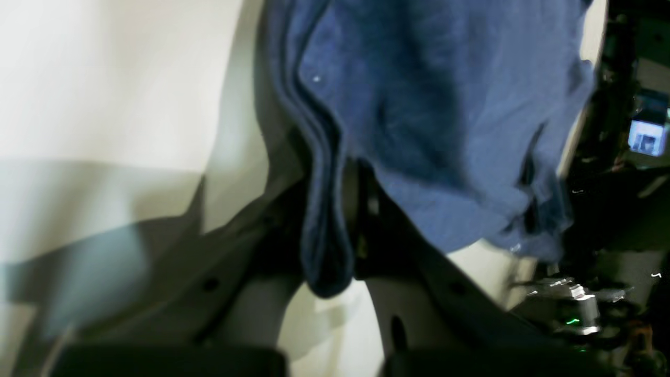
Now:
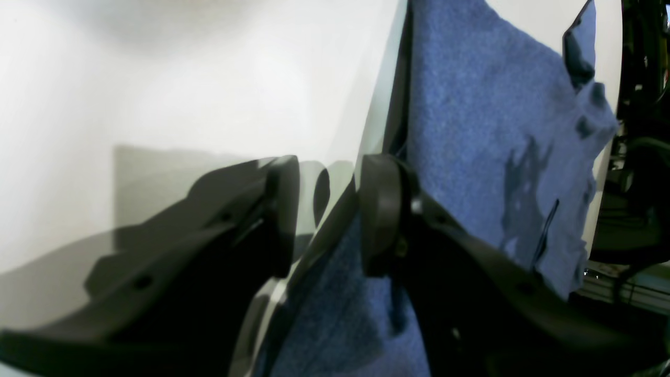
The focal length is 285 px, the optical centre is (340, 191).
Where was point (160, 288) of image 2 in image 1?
on the gripper
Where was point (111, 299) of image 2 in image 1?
on the gripper
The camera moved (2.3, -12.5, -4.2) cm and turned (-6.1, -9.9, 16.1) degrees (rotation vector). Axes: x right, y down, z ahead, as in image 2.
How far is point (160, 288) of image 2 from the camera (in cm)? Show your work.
In image 1: it moves with the camera, so can't triangulate
Estimated depth ≈ 5.7 cm
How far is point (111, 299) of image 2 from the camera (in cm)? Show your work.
In image 1: it moves with the camera, so can't triangulate
Estimated depth ≈ 5.4 cm
